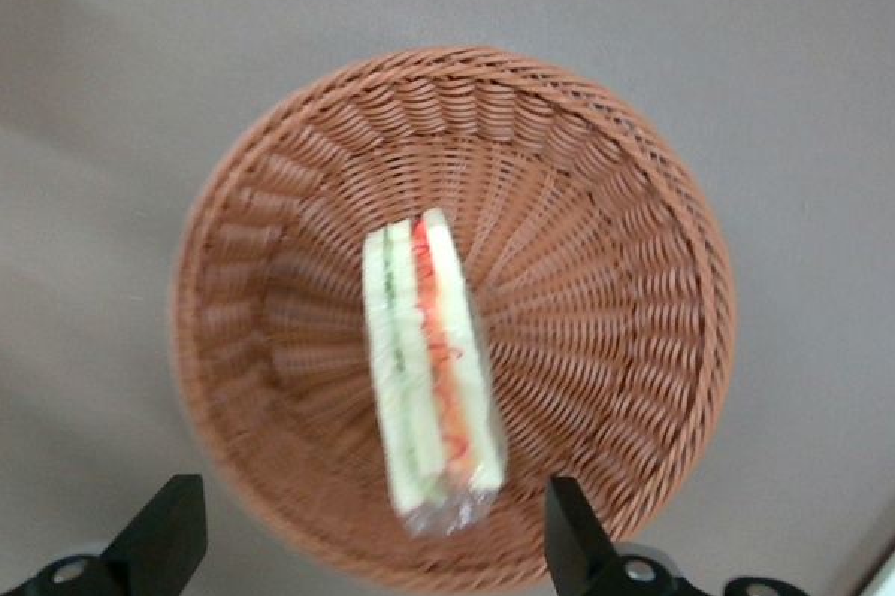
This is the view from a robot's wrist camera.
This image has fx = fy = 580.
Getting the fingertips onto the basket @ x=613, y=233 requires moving 0.120 m right, 0.061 m up and 0.174 m forward.
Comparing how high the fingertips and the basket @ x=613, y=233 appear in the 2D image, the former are lower.
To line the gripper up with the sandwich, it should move 0.015 m right and 0.007 m up.
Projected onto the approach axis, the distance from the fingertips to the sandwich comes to 0.098 m.
